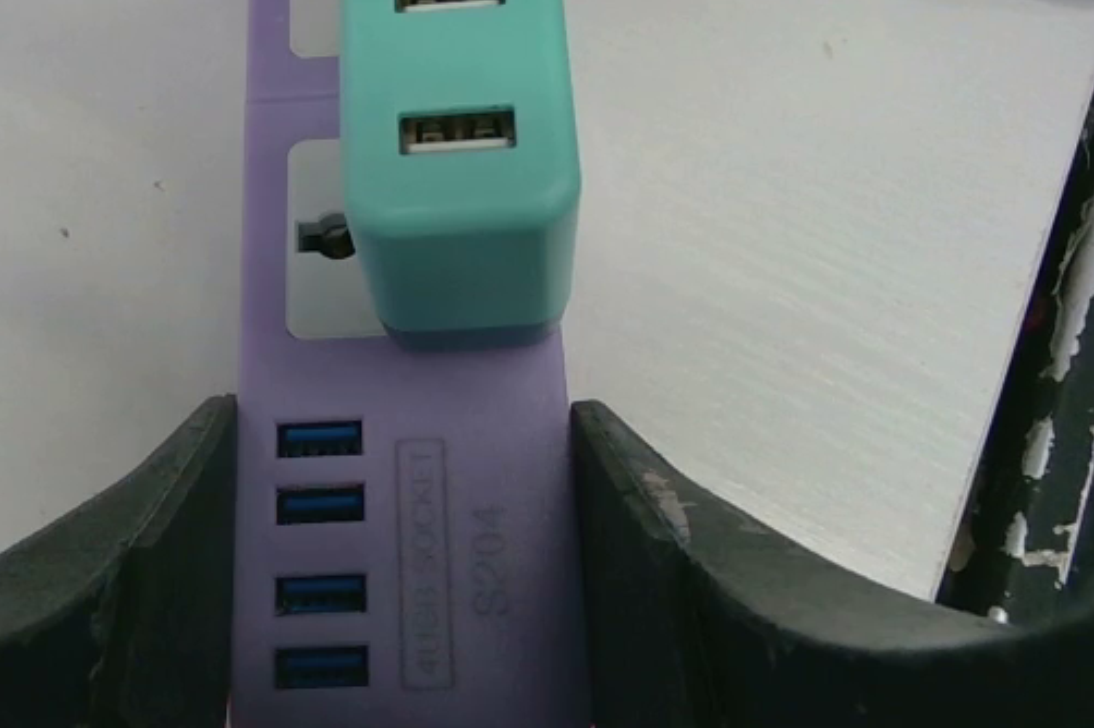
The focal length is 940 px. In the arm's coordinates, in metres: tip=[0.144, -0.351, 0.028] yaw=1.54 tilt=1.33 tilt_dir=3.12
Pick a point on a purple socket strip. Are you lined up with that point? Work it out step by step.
Purple socket strip: at (410, 670)
Going straight down, the gripper lands at: (416, 421)
Gap right in the image ≈ 0.000 m
Gap up in the image ≈ -0.037 m
Image right, in the arm's axes = (cos(yaw), sin(yaw)) = (cos(1.54), sin(1.54)) = (0.031, 1.000)
Image up, in the arm's axes = (-sin(yaw), cos(yaw)) = (-1.000, 0.031)
Move = gap right × image right + gap up × image up = 0.000 × (0.031, 1.000) + (-0.037) × (-1.000, 0.031) = (0.037, -0.001) m
New position = tip + move = (0.144, -0.351) + (0.037, -0.001) = (0.181, -0.352) m
Distance to move = √(0.037² + (-0.001)²) = 0.037 m
Lined up (within 0.02 m)? 0.037 ≥ 0.02, so no
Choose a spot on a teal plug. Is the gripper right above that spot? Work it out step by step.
Teal plug: at (463, 158)
Going straight down, the gripper lands at: (416, 421)
Gap right in the image ≈ 0.010 m
Gap up in the image ≈ 0.009 m
Image right, in the arm's axes = (cos(yaw), sin(yaw)) = (cos(1.54), sin(1.54)) = (0.031, 1.000)
Image up, in the arm's axes = (-sin(yaw), cos(yaw)) = (-1.000, 0.031)
Move = gap right × image right + gap up × image up = 0.010 × (0.031, 1.000) + 0.009 × (-1.000, 0.031) = (-0.009, 0.010) m
New position = tip + move = (0.144, -0.351) + (-0.009, 0.010) = (0.135, -0.341) m
Distance to move = √((-0.009)² + 0.010²) = 0.013 m
Lined up (within 0.02 m)? 0.013 < 0.02, so yes
